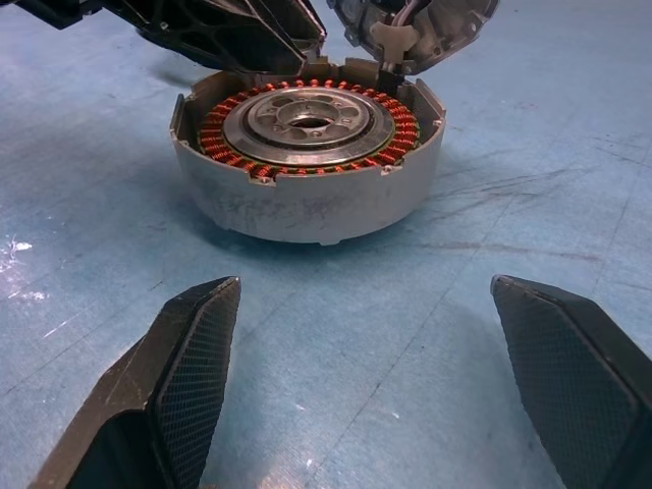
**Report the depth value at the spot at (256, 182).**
0.112 m, roughly.

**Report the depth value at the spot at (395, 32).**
0.152 m, roughly.

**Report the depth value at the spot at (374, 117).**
0.148 m, roughly.

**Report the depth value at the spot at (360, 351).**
0.112 m, roughly.

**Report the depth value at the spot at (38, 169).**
0.179 m, roughly.

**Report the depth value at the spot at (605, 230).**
0.146 m, roughly.

